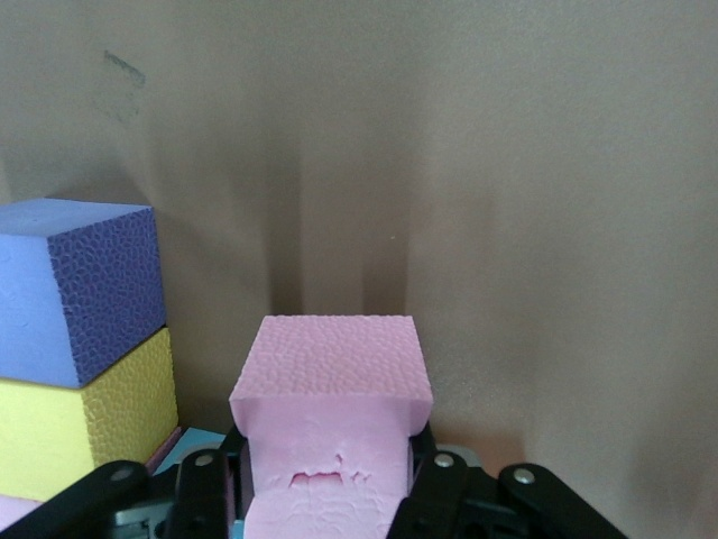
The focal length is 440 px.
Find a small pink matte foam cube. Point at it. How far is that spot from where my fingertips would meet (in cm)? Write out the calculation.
Where the fingertips would meet: at (335, 438), depth ≈ 16.4 cm
Small pink matte foam cube: at (330, 399), depth ≈ 13.8 cm
Forward = object depth − fingertip depth = 13.8 − 16.4 = -2.6 cm
Right of the fingertips ≈ 0.0 cm
Down from the fingertips ≈ -2.3 cm
Straight-line distance = √(forward² + right² + down²) = √((-2.6)² + 0.0² + (-2.3)²) = 3.5 cm
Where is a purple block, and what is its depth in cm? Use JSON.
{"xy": [81, 281], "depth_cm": 16.2}
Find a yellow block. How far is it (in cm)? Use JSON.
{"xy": [58, 431], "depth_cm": 17.1}
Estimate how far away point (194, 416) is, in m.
0.237
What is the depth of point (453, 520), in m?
0.087
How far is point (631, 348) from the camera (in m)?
0.190
